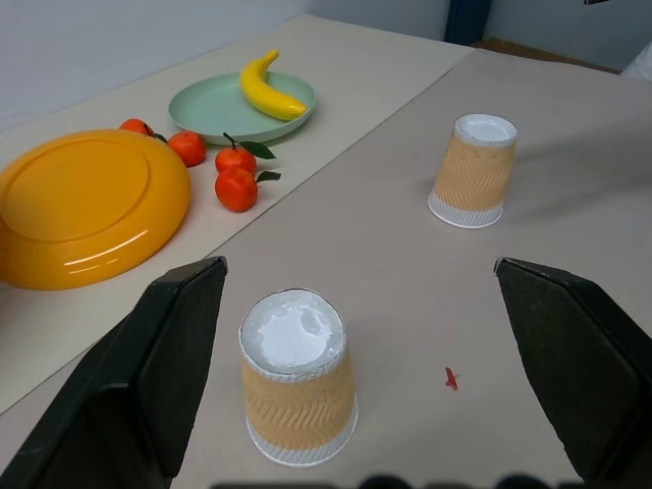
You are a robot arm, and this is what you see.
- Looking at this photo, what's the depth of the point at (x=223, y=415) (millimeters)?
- 254 mm
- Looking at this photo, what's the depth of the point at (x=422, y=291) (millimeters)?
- 321 mm
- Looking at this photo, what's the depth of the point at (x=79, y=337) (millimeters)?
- 297 mm
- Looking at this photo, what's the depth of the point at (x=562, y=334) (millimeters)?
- 77 mm
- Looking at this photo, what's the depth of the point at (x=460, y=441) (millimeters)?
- 237 mm
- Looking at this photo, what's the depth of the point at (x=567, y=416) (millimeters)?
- 75 mm
